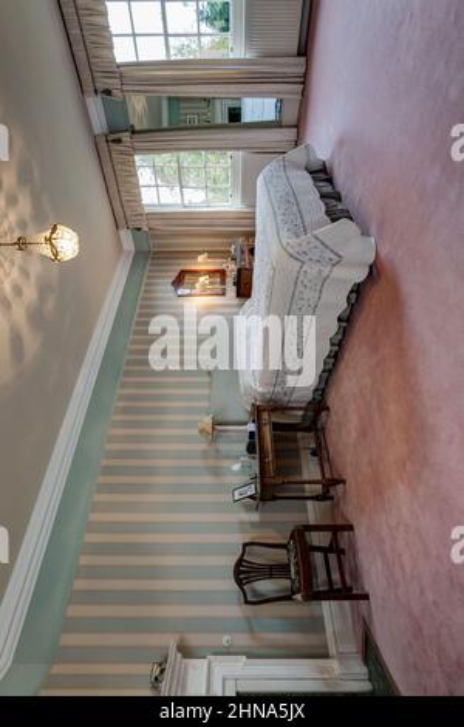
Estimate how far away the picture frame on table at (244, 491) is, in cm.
310.0
